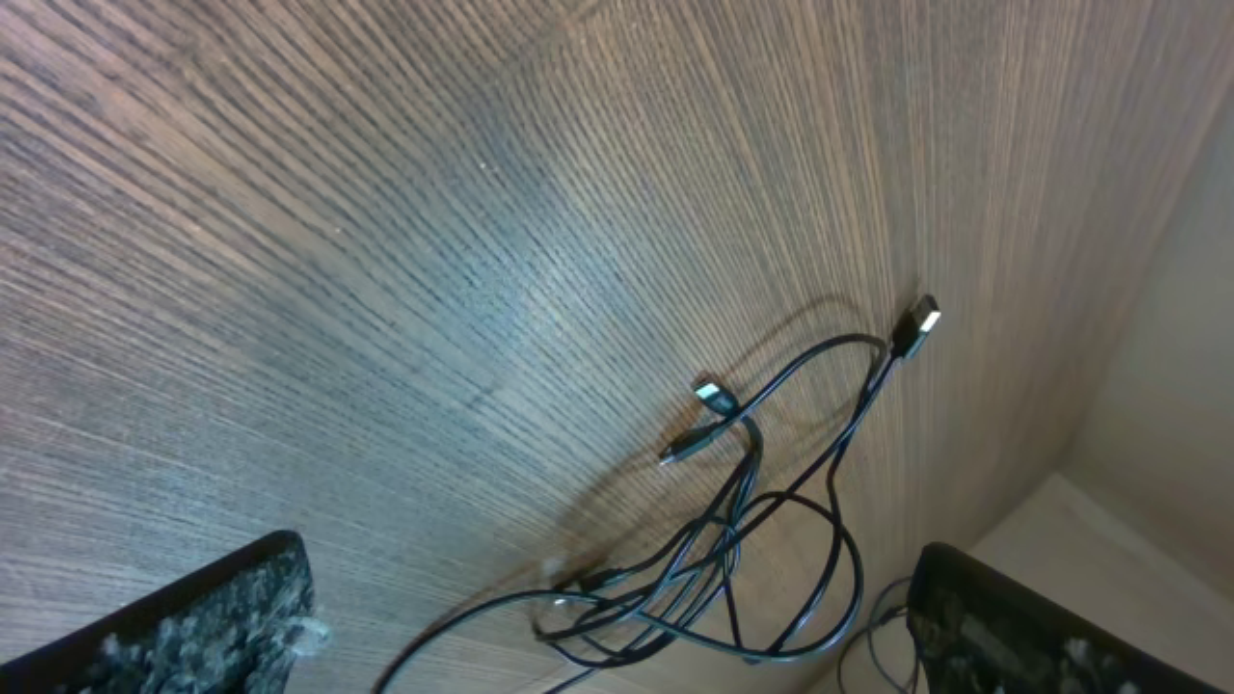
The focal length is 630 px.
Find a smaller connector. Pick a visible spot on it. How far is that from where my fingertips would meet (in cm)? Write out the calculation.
Where the fingertips would meet: pixel (611, 569), depth ~ 9.5 cm
Smaller connector: pixel (918, 319), depth ~ 29.0 cm
Ahead = object depth - fingertip depth = 29.0 - 9.5 = 19.5 cm
Right of the fingertips ~ 14.1 cm
Down from the fingertips ~ -4.7 cm
Straight-line distance = sqrt(ahead**2 + right**2 + down**2) = sqrt(19.5**2 + 14.1**2 + (-4.7)**2) = 24.5 cm
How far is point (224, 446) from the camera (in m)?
0.143
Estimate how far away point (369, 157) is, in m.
0.122
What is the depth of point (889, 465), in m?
0.415
